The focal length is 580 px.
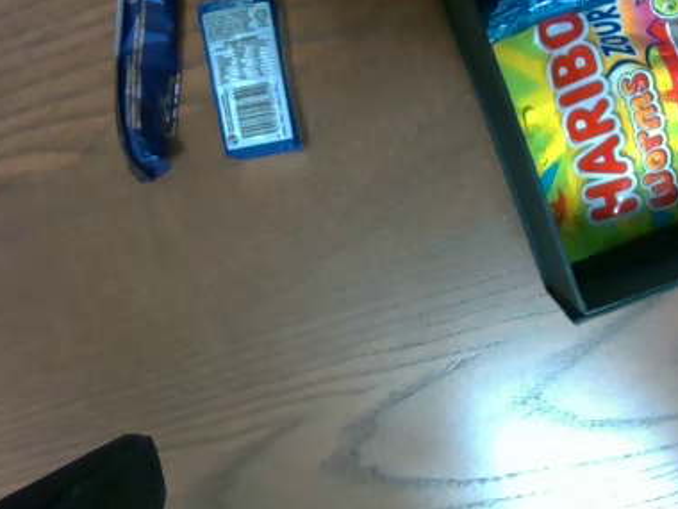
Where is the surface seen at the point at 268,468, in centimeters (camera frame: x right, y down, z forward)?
(-4.0, 12.5, 34.4)

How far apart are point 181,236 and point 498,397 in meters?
0.199

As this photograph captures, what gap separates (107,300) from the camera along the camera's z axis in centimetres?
35.4

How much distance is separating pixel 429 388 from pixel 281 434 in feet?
0.297

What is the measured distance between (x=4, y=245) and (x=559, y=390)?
32.7 cm

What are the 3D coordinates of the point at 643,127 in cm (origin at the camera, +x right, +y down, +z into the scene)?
(14.4, -6.0, 25.8)

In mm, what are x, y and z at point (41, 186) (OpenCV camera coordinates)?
(-166, -38, 354)

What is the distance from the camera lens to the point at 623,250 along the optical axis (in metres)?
0.274

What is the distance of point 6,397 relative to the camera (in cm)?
37.4

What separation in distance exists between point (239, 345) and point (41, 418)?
13.3 centimetres

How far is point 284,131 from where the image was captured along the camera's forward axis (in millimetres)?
297

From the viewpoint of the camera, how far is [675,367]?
0.289 metres

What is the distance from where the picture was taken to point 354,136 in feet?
1.028

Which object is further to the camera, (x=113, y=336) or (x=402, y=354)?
(x=113, y=336)

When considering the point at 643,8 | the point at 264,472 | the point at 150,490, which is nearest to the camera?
the point at 150,490

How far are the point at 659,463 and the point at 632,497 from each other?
0.025m

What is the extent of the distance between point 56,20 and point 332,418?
268 mm

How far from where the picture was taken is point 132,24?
11.92 inches

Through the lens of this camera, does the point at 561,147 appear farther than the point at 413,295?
No

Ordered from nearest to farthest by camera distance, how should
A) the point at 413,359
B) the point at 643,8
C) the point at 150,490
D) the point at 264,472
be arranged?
1. the point at 150,490
2. the point at 643,8
3. the point at 413,359
4. the point at 264,472

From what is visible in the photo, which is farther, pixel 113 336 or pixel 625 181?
pixel 113 336

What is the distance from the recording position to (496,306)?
306 mm

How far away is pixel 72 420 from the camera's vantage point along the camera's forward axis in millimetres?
367
